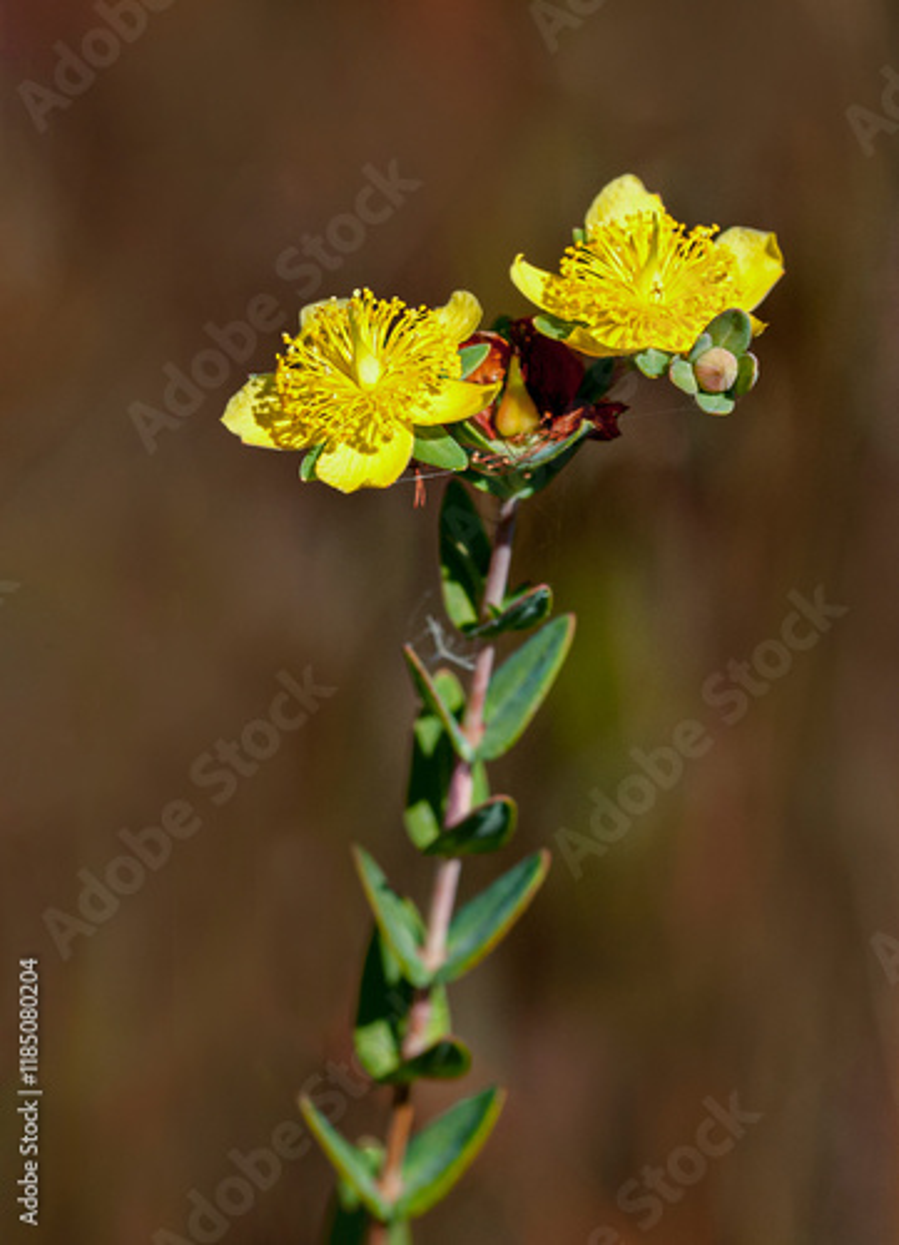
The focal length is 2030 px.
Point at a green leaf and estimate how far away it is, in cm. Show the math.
Location: (432, 765)
Edges: (419, 850), (447, 671)
Apparent span = sqrt((447 - 419)^2 + (850 - 671)^2) = 181 px
True span: about 1.6 cm
Distance from the camera = focal length * true span / apparent span = 2030 * 1.6 / 181 = 17.9 cm
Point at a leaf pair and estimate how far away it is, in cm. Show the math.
Location: (417, 1171)
Edges: (342, 1193), (501, 1109)
Apparent span = sqrt((501 - 342)^2 + (1193 - 1109)^2) = 180 px
True span: about 1.5 cm
Distance from the camera = focal length * true span / apparent span = 2030 * 1.5 / 180 = 16.9 cm
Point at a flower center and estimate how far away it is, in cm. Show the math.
Location: (643, 282)
Edges: (546, 290), (735, 277)
Apparent span = sqrt((735 - 546)^2 + (290 - 277)^2) = 189 px
True span: about 1.8 cm
Distance from the camera = focal length * true span / apparent span = 2030 * 1.8 / 189 = 19.3 cm
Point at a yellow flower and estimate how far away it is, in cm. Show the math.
Location: (362, 387)
Edges: (240, 436), (479, 322)
Apparent span = sqrt((479 - 240)^2 + (436 - 322)^2) = 265 px
True span: about 2.4 cm
Distance from the camera = focal length * true span / apparent span = 2030 * 2.4 / 265 = 18.4 cm
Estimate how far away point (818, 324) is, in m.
0.275
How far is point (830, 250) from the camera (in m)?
0.277
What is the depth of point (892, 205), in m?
0.277
